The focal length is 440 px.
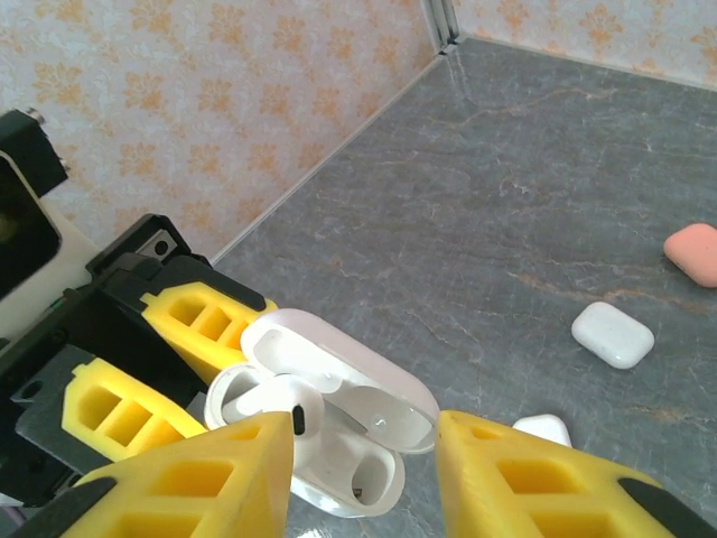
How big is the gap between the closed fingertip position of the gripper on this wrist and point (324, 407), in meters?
0.035

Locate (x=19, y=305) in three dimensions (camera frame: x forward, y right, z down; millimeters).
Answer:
(147, -116, 14)

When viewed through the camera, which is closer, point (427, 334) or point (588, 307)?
point (588, 307)

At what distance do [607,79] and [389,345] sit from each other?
0.445 meters

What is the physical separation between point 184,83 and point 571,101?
521 mm

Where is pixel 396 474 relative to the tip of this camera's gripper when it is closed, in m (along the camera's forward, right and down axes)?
(0.035, 0.009, 0.026)

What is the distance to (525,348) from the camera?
0.416 m

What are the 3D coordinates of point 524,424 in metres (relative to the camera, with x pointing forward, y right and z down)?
(0.364, 0.135, 0.133)

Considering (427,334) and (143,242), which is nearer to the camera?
(143,242)

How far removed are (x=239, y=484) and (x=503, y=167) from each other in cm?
54.6

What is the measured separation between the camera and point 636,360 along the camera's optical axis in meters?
0.361

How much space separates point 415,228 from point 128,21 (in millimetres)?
432

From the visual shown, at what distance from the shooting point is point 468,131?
60.9cm

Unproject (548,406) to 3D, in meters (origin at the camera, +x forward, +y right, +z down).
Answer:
(0.380, 0.162, 0.123)

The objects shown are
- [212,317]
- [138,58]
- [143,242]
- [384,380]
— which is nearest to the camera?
[384,380]

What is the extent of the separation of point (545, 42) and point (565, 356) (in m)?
0.498

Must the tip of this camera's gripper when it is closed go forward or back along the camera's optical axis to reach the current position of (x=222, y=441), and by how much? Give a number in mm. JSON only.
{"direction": "back", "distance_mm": 19}

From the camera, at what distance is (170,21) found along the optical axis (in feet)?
1.818

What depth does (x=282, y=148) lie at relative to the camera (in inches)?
28.99

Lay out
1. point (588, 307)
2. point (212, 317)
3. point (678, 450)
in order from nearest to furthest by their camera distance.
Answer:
point (212, 317)
point (678, 450)
point (588, 307)

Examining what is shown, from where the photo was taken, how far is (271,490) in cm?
7.4

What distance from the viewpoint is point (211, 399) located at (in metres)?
0.117

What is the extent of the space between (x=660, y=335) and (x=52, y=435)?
1.406 ft

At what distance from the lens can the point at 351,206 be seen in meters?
0.620

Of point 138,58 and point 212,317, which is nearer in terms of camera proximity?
point 212,317

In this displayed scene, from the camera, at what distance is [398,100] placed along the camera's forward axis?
0.715m

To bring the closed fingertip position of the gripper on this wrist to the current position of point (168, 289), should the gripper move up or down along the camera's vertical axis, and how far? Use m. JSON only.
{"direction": "up", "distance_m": 0.027}
